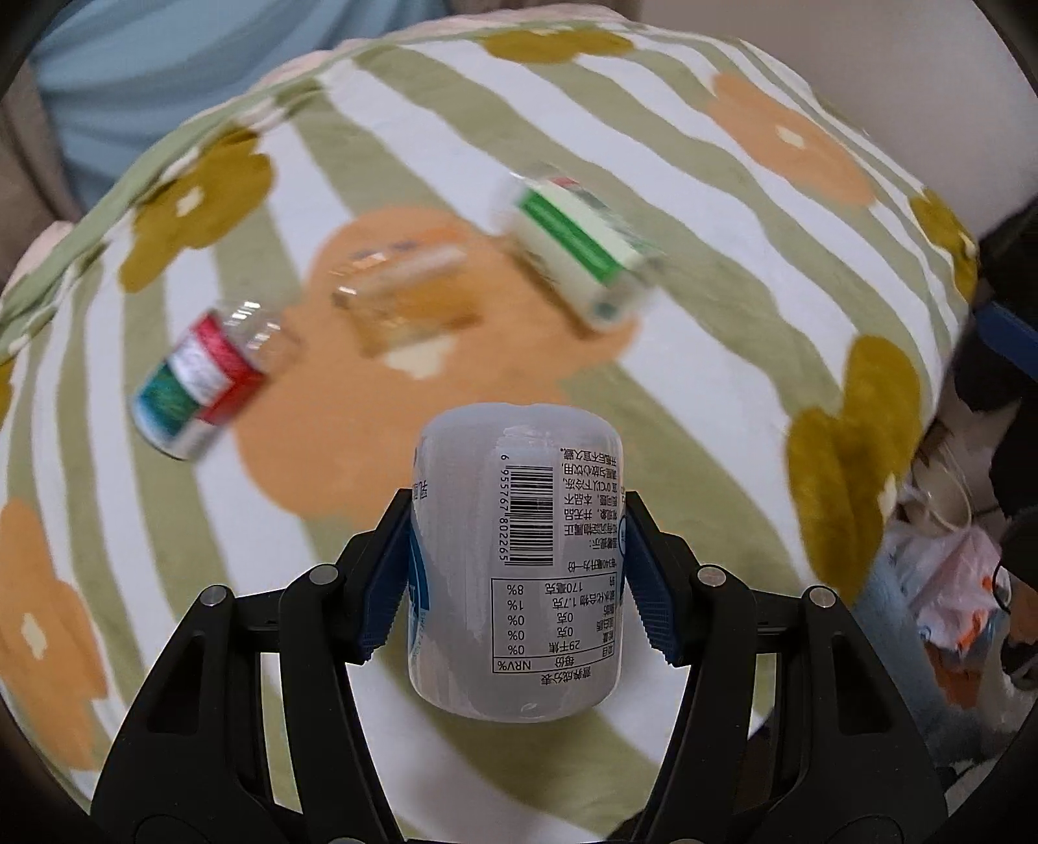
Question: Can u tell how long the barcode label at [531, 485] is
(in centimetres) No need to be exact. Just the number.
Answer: 2

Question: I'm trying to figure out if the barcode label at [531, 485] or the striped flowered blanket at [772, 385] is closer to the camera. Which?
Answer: barcode label

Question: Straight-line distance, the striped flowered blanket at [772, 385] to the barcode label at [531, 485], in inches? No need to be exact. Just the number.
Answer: 9

